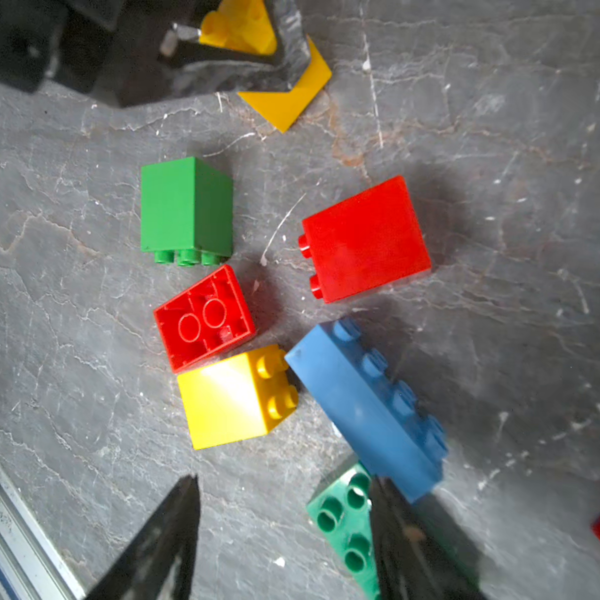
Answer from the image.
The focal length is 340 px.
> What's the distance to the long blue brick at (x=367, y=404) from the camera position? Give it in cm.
11.8 cm
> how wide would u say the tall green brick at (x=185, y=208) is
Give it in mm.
43 mm
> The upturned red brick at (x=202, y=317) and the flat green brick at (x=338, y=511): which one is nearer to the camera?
the flat green brick
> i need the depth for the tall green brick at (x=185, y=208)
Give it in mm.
150 mm
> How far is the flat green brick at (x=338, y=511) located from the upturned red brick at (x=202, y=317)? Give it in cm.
9.7 cm
